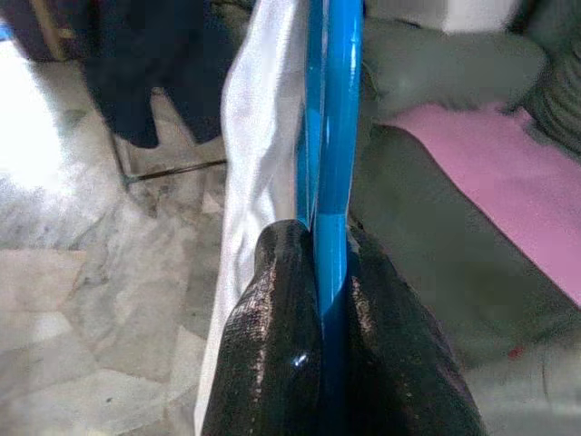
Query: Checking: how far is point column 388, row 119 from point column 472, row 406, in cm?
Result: 86.1 centimetres.
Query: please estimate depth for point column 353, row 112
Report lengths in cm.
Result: 6.6 centimetres.
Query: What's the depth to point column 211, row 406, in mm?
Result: 55 millimetres.
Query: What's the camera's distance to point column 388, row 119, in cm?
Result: 85.6 centimetres.
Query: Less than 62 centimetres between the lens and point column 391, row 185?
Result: No.
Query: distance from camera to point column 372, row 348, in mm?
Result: 58 millimetres.
